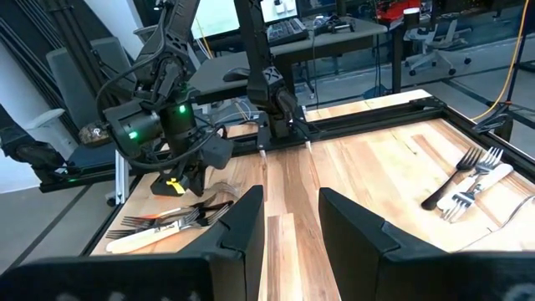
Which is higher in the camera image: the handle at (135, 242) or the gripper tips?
The gripper tips
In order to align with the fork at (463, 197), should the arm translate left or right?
right
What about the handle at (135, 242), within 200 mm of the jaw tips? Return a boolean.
False
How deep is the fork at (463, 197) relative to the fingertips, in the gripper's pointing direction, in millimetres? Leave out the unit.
245
